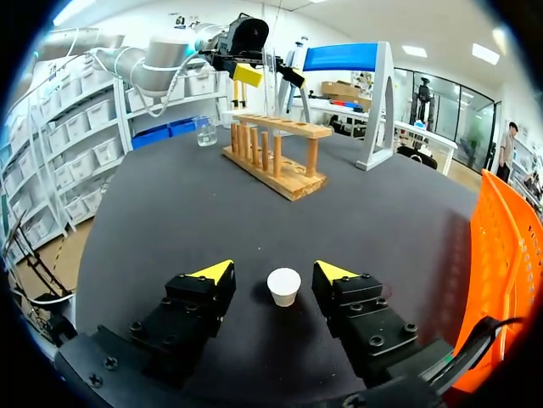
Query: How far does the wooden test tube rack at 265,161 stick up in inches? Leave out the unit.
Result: 3.3
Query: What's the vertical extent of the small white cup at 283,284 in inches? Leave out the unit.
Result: 1.0
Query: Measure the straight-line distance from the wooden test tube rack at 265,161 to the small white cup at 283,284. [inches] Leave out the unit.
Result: 7.7
